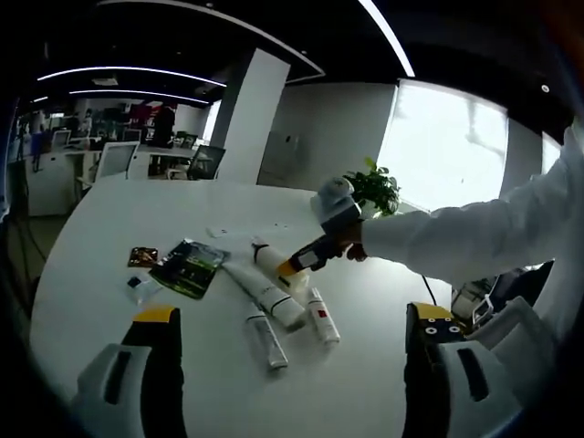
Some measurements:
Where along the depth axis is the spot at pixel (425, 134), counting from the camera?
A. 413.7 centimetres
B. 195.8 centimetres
B
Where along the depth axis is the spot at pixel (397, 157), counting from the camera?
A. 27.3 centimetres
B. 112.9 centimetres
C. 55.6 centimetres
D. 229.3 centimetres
D
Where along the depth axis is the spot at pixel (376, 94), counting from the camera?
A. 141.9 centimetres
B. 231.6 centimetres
B
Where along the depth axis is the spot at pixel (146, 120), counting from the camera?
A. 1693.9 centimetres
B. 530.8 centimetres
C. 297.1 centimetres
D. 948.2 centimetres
C
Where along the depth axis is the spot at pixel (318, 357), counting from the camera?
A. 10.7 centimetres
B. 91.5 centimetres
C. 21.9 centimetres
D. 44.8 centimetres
C
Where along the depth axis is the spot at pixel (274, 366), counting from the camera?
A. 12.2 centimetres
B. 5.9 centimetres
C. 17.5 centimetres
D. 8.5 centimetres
C
